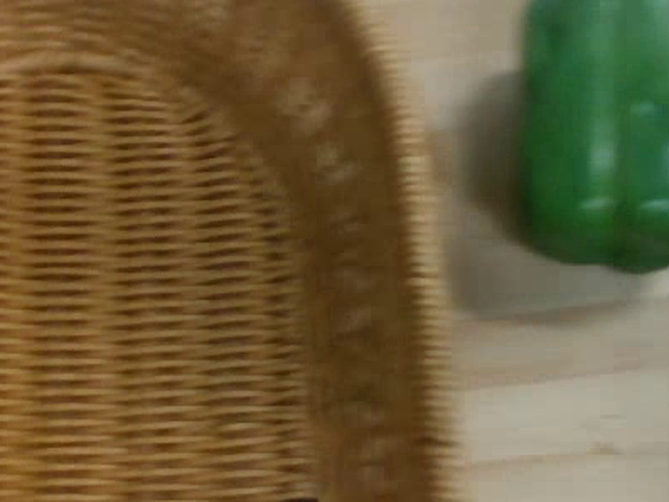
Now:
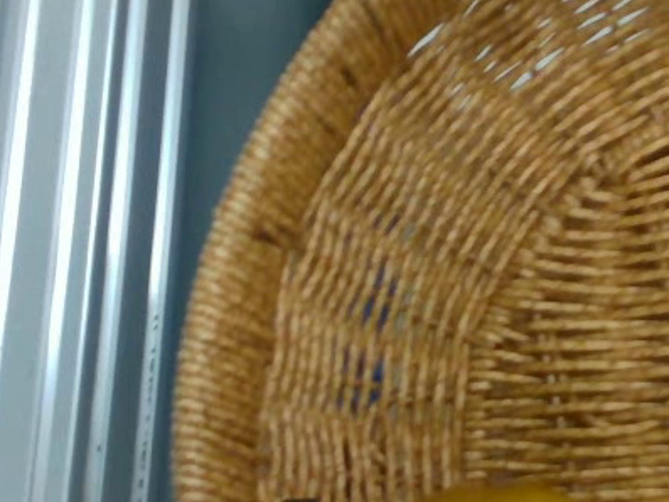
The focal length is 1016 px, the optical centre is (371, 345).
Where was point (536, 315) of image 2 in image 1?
out of view
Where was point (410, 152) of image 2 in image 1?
out of view
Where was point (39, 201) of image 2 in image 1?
out of view
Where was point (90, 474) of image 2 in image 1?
out of view
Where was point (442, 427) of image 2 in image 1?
out of view
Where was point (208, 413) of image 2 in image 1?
out of view
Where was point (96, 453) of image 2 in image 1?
out of view
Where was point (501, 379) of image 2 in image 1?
out of view
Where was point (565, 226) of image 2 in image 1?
out of view
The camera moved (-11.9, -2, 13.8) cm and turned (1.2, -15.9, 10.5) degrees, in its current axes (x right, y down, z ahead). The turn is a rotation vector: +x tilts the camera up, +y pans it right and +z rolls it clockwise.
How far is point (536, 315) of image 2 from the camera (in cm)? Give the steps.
Same point in image 1: out of view, so can't triangulate
Depth by eye: about 26.5 cm
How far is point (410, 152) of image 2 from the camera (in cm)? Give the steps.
Same point in image 1: out of view, so can't triangulate
Depth by eye: about 25.4 cm
